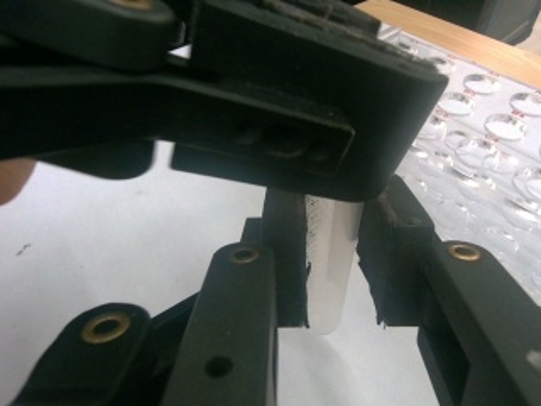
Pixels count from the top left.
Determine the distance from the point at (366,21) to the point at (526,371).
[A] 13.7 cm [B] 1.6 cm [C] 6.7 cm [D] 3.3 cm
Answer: [C]
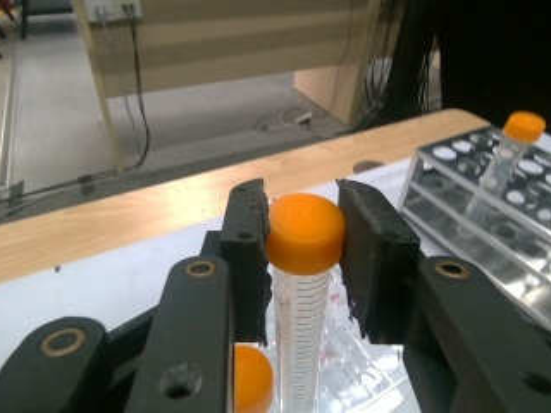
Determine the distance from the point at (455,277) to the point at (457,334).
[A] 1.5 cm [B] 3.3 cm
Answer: [A]
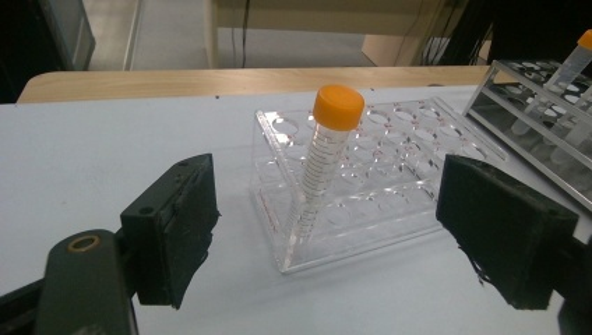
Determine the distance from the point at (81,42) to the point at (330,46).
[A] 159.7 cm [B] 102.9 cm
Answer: [A]
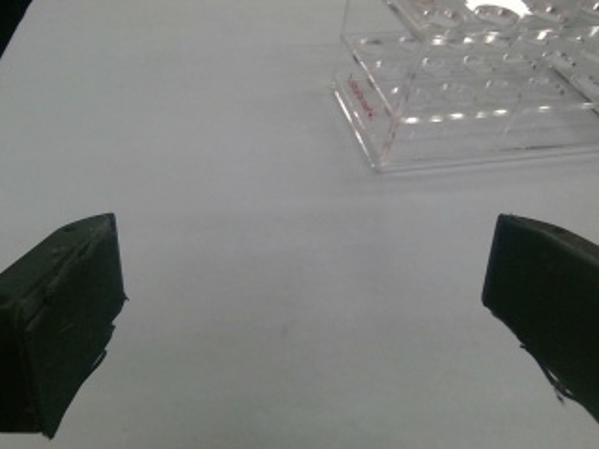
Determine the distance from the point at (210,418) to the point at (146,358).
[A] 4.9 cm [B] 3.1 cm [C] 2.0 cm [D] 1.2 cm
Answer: [B]
